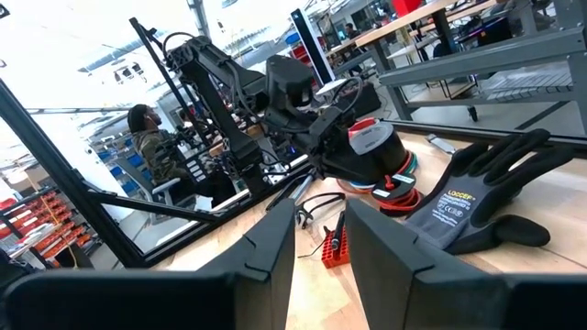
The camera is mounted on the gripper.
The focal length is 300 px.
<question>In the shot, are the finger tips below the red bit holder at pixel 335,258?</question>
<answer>No.</answer>
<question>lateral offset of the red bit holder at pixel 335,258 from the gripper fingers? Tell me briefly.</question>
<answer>Something like 4.6 cm right.</answer>
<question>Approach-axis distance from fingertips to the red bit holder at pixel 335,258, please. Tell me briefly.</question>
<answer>Something like 22.7 cm.</answer>
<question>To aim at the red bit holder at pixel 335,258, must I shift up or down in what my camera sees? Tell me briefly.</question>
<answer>Should be down.</answer>
